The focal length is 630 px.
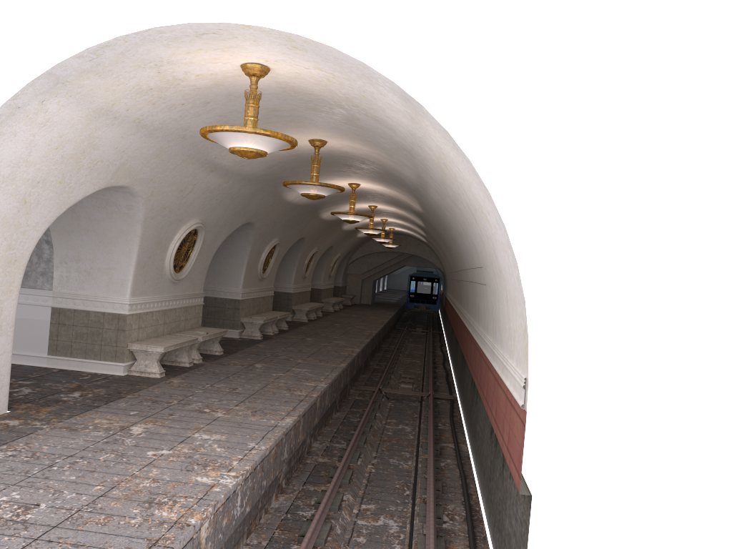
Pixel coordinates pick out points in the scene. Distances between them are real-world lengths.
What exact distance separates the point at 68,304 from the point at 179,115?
13.8 feet

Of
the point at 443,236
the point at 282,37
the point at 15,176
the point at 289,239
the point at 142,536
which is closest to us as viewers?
the point at 142,536

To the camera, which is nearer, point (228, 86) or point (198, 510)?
point (198, 510)

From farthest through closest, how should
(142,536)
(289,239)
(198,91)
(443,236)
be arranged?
(289,239) > (443,236) > (198,91) > (142,536)

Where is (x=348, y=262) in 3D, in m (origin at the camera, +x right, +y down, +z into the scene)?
(-0.95, -0.64, 34.36)

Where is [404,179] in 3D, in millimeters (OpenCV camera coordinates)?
(689, -1718, 11413)

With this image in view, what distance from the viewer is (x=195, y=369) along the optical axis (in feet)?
36.4

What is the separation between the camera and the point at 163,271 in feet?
36.6

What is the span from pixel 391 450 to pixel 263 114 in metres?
6.19

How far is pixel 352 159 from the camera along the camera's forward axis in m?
11.6

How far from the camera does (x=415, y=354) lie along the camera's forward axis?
24.9 metres

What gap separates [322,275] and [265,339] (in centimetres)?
1197

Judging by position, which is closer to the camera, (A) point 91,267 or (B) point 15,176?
(B) point 15,176

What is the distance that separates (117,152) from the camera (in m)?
7.74

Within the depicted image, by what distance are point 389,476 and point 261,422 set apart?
283 cm

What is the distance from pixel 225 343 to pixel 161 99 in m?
8.51

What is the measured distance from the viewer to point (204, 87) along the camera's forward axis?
714 cm

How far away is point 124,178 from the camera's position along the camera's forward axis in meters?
8.38

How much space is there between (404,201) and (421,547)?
1012 cm

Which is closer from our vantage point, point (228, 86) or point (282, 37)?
point (282, 37)

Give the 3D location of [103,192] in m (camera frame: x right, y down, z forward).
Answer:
(-3.77, -1.18, 9.11)

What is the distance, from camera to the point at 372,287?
122 feet

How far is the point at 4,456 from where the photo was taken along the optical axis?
5.86 m
